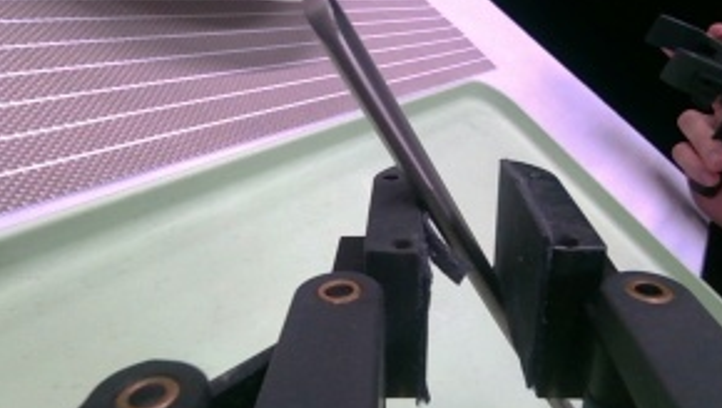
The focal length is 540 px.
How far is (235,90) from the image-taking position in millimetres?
241

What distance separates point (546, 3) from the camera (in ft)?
3.569

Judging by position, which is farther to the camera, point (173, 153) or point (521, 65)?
point (521, 65)

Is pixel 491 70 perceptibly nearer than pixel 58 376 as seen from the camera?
No

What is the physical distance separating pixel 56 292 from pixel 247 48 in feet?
0.525

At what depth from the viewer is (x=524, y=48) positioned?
514 millimetres

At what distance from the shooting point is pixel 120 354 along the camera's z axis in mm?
142

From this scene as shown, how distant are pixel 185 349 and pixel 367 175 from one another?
4.65 inches

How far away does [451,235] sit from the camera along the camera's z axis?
97 mm

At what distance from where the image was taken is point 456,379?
0.633 feet

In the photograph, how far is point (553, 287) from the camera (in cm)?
7.8

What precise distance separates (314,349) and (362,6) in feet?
1.160

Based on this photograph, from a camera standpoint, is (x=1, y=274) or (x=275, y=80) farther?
(x=275, y=80)

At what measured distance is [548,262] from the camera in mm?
77

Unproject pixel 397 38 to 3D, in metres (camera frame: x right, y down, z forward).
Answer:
(0.026, -0.115, 0.373)

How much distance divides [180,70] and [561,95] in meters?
0.362

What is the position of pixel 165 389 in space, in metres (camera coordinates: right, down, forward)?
(-0.021, 0.020, 0.060)

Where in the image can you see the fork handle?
(399, 138)
